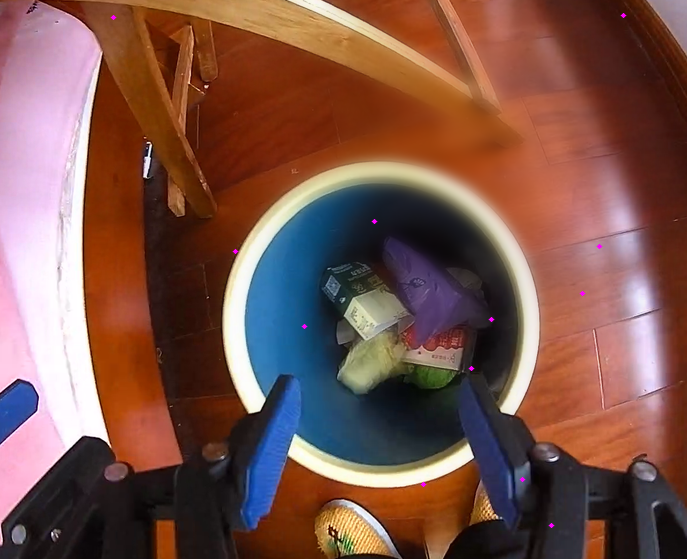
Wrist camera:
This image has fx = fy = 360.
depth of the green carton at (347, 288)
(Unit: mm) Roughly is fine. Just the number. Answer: 360
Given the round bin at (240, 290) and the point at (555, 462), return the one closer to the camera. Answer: point at (555, 462)
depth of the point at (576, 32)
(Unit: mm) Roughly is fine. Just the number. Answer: 396
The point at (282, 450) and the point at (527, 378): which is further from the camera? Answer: point at (527, 378)
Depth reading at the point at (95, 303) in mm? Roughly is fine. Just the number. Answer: 350
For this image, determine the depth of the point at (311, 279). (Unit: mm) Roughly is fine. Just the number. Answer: 362
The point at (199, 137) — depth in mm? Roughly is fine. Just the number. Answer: 603
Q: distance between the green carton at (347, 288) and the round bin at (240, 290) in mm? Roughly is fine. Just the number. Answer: 125
